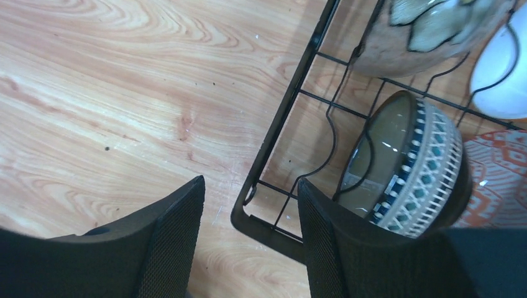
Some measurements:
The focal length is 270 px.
| end effector lateral offset to the black cream-banded bowl seen at (x=405, y=189) | right: 3 inches |
| estimated depth of the black cream-banded bowl seen at (x=405, y=189) | 5 inches |
